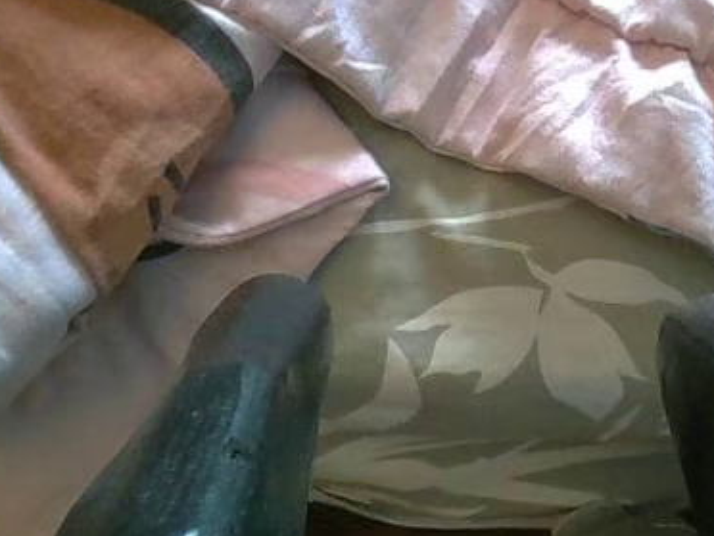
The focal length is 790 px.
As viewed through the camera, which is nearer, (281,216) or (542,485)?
(281,216)

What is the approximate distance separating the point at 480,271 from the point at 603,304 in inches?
1.54

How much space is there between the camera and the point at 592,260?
229 millimetres

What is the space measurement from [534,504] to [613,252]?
156 mm

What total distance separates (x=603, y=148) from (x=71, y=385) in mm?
164

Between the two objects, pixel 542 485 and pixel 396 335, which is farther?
pixel 542 485

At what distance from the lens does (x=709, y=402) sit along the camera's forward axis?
0.269 feet

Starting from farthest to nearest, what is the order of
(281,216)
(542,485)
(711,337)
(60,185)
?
(542,485), (281,216), (60,185), (711,337)

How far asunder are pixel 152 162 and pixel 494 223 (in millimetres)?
99

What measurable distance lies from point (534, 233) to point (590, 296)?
0.026 m

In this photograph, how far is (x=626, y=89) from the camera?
8.39 inches

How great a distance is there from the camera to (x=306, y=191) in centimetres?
22.5

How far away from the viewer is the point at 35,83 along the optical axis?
190 millimetres

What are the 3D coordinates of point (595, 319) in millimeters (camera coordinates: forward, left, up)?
(234, -74, -16)

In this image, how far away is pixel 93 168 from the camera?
0.633ft

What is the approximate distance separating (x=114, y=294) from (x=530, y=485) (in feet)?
0.618

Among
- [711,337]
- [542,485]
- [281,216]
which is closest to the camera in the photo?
[711,337]

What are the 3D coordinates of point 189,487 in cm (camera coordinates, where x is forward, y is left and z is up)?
(6.0, 1.3, -1.7)

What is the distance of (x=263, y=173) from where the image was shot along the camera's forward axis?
0.222 m

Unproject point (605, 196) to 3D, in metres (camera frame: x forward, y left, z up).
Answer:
(0.215, -0.071, 0.020)

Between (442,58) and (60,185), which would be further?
(442,58)

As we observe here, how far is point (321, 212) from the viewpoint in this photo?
229 millimetres

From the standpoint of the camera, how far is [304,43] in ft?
0.694
